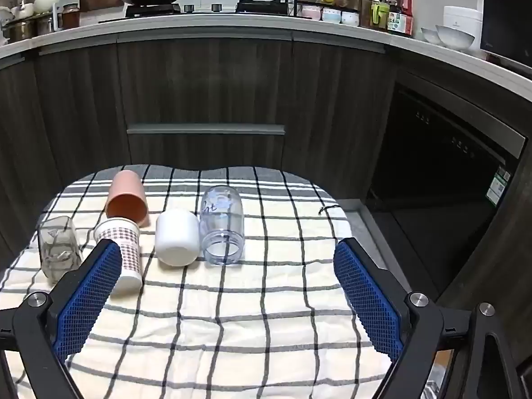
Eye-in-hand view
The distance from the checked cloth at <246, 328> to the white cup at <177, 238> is 151mm.
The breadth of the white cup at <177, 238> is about 62mm.
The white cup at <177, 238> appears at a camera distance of 364mm.
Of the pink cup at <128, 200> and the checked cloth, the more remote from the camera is the pink cup.
